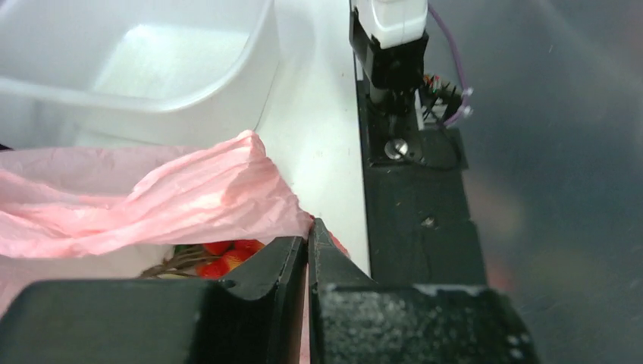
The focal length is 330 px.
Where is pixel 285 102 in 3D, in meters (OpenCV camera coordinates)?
(-0.051, -0.126, 0.494)

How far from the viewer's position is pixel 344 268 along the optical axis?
0.087m

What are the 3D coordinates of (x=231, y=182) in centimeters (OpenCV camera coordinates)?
(-3.2, -0.1, 12.1)

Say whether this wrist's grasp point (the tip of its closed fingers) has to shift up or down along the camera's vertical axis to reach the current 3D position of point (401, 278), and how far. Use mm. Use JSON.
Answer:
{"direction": "down", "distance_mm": 91}

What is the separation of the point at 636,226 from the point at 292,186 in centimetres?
41.9

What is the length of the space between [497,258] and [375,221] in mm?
148

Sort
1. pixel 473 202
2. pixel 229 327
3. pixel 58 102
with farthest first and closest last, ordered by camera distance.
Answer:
pixel 473 202
pixel 58 102
pixel 229 327

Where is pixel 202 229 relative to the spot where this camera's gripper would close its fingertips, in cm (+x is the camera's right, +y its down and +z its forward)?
(-3.8, -0.1, -2.8)

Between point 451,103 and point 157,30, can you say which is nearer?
point 451,103

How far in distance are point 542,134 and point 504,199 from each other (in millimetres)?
116

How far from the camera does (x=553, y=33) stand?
51.0 centimetres

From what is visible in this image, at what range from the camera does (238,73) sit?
1.127 feet

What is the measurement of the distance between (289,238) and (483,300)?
8.5 centimetres

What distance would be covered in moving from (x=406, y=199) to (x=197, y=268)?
0.855ft

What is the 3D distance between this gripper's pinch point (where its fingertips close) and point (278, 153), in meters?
0.322

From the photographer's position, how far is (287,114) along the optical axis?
1.594ft

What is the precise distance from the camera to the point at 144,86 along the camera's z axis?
0.525m

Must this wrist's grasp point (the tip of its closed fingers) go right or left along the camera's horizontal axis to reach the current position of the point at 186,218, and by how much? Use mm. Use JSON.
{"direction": "left", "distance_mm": 44}

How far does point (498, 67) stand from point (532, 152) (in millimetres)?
146

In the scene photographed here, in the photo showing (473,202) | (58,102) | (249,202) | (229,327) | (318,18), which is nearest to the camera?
(229,327)

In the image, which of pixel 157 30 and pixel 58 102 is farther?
pixel 157 30

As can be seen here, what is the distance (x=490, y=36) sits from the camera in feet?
1.695

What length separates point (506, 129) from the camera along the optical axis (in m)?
0.449

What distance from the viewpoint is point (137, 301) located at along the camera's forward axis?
0.033 m

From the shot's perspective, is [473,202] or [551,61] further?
[551,61]

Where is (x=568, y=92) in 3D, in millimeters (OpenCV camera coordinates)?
(356, -134, 464)

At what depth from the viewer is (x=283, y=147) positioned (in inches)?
18.31
